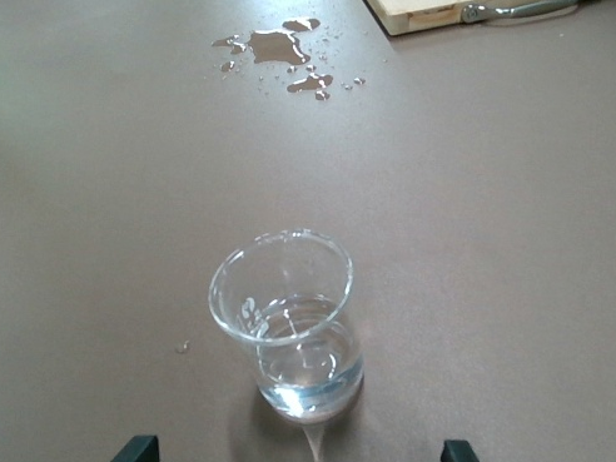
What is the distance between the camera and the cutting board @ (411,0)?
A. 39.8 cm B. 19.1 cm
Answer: A. 39.8 cm
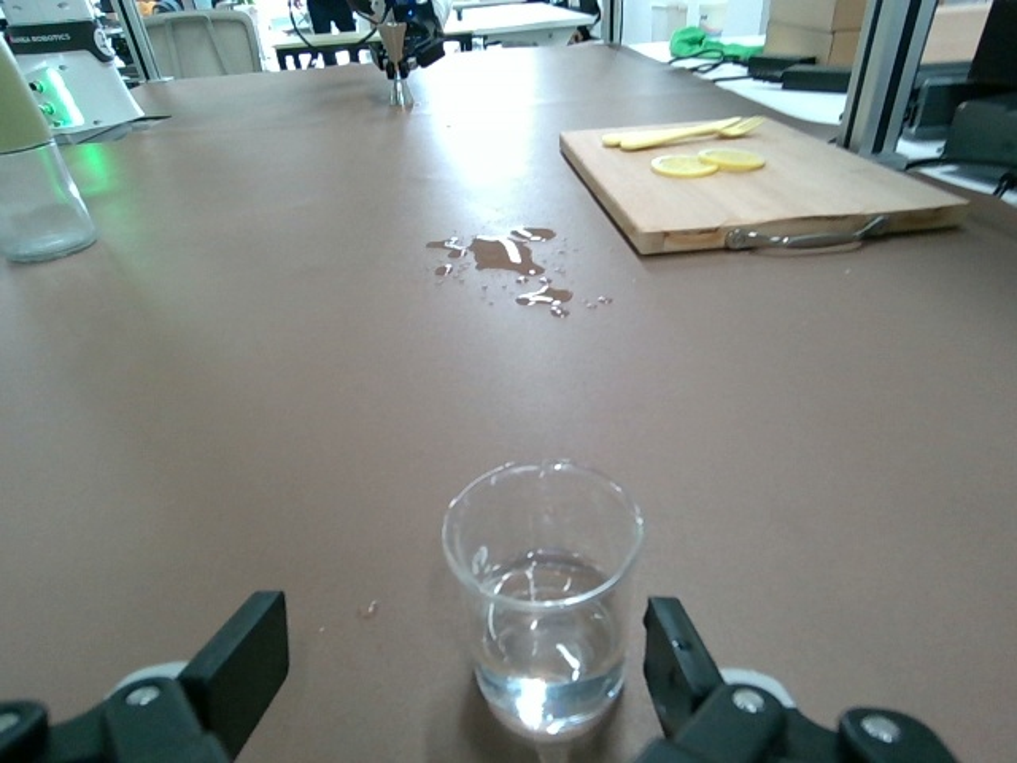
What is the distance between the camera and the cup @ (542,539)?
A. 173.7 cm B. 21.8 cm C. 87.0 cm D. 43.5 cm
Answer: B. 21.8 cm
